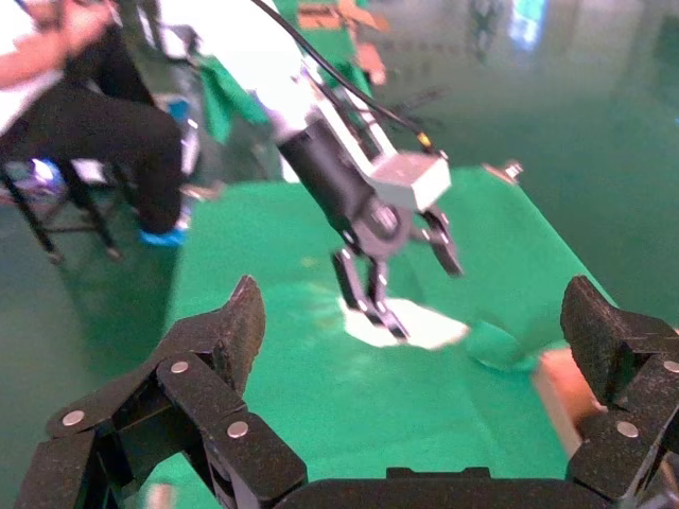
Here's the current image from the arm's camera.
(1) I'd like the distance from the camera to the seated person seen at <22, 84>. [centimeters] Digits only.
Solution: 121.0
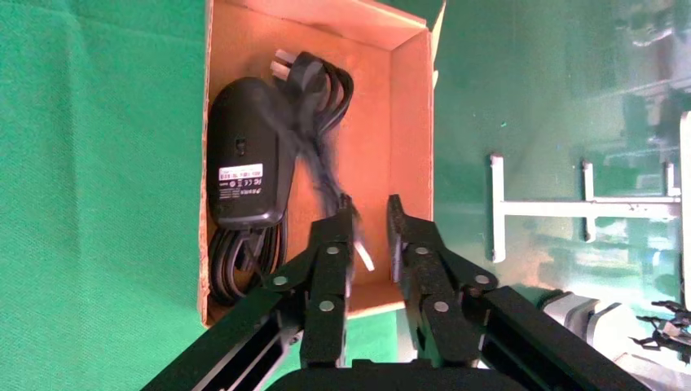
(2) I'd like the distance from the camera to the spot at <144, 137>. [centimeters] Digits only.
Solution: 24.4
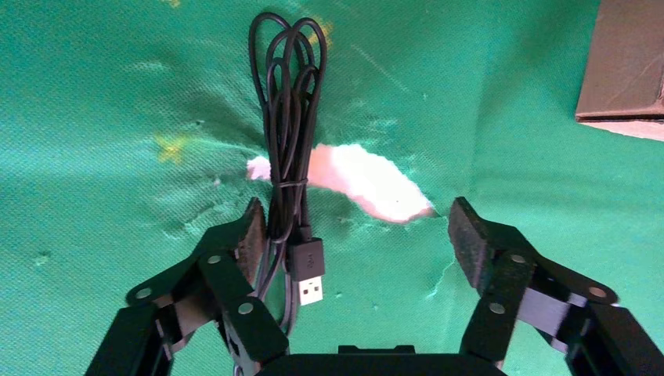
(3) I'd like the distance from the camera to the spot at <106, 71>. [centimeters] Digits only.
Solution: 14.0
